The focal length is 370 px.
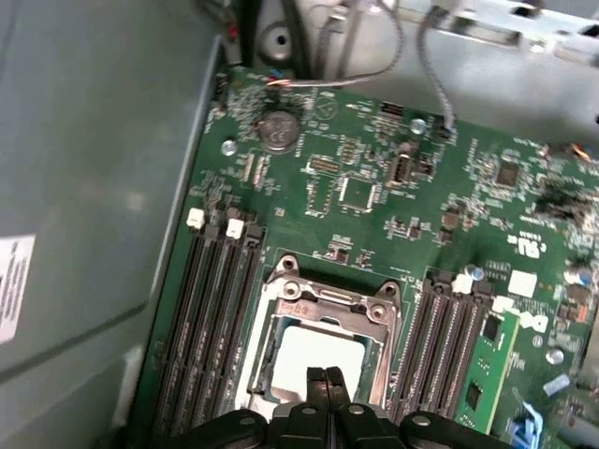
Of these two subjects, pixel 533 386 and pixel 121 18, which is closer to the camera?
pixel 121 18

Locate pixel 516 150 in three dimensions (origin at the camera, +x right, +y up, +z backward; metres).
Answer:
(0.114, 0.042, -0.194)

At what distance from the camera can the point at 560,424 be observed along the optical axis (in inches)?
7.07

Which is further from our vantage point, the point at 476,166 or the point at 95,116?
the point at 476,166

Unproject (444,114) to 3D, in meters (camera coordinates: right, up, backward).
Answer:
(0.082, 0.065, -0.209)

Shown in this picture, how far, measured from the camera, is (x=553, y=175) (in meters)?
0.19

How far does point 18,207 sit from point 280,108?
0.14 m

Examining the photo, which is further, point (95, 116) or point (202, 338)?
point (202, 338)

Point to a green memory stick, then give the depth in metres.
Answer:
(487, 366), 0.175 metres

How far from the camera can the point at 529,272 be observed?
19.5cm

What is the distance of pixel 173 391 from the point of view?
0.20m

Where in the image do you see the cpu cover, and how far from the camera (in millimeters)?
(330, 303), 193 millimeters

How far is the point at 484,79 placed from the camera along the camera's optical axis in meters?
0.21

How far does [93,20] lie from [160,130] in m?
0.06

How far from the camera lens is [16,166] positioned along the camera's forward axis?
0.09 meters

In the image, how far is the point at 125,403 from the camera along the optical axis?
20.2 cm

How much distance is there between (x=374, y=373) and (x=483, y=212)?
103 mm

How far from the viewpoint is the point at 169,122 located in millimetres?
165

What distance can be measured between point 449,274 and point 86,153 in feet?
0.52
